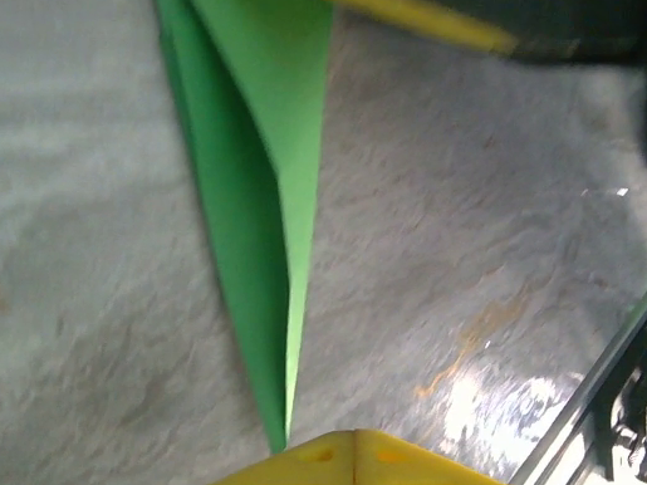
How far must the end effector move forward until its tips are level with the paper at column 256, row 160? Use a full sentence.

Measured along the approach axis, the fingertips are short of the paper at column 256, row 160 by 40 mm.

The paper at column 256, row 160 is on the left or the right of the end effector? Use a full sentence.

Relative to the gripper, the paper at column 256, row 160 is on the left.

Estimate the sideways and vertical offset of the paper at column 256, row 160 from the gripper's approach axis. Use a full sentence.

The alignment correction needed for the paper at column 256, row 160 in the gripper frame is 21 mm to the left and 47 mm up.

